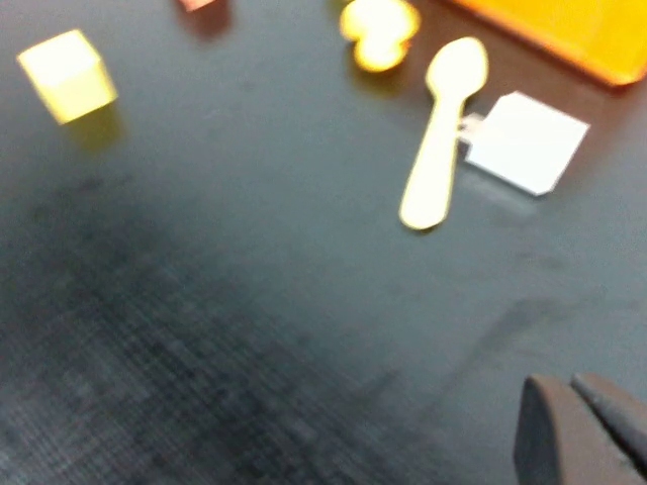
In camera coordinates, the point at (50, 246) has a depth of 36.2 centimetres.
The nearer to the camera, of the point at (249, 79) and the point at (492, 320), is the point at (492, 320).
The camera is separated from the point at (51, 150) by 39.5 centimetres.
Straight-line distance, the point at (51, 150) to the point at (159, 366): 16.5 centimetres.
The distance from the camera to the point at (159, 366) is 33.2 centimetres.
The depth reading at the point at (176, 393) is 32.6 centimetres.
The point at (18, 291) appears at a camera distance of 34.7 centimetres.
